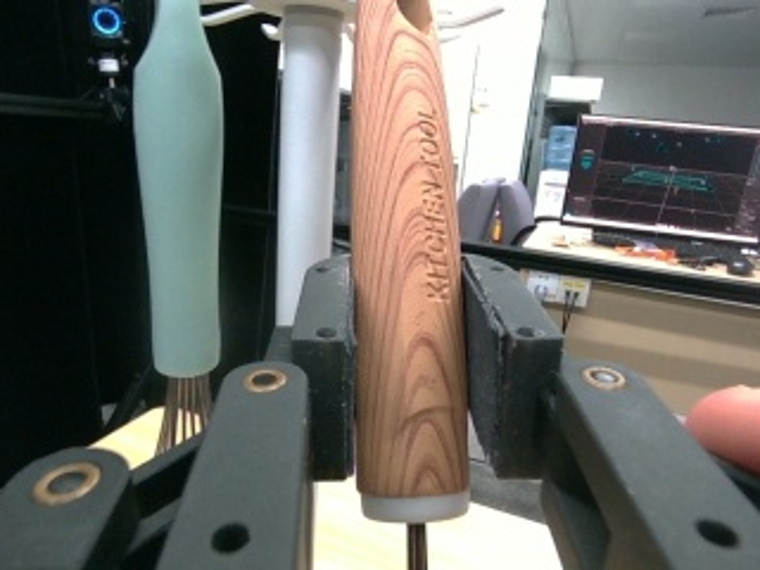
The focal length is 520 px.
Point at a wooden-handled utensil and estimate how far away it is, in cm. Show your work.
Position in the image: (407, 250)
Edge pixels: (353, 263), (459, 260)
Span in the image = sqrt((459 - 353)^2 + (263 - 260)^2) = 106 px
Physical span: about 2.0 cm
Depth = focal length * physical span / span in the image = 520 * 2.0 / 106 = 9.8 cm
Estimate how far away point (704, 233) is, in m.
1.615
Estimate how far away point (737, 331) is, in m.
1.362
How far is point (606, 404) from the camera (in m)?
0.067
